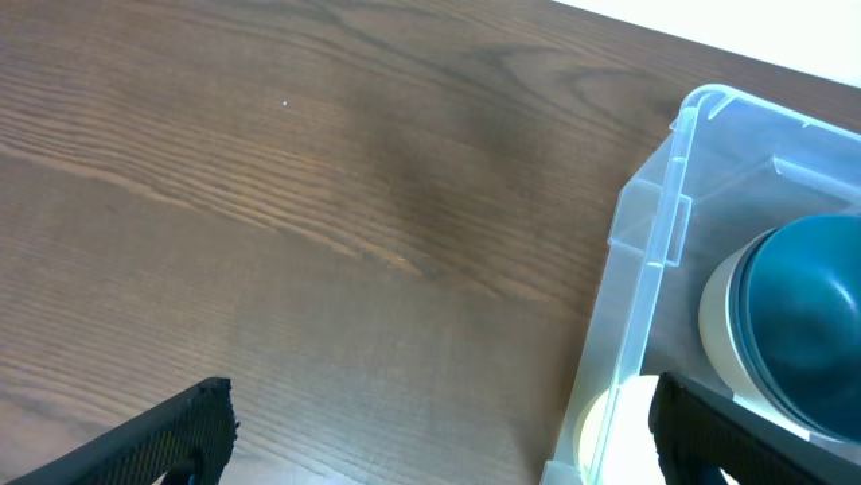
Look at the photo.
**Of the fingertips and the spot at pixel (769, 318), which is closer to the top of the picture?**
the spot at pixel (769, 318)

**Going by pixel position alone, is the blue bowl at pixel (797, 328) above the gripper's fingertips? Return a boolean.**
true

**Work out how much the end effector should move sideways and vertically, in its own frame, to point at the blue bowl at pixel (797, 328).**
right by 314 mm, down by 157 mm

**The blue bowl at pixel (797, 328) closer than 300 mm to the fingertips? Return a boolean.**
false

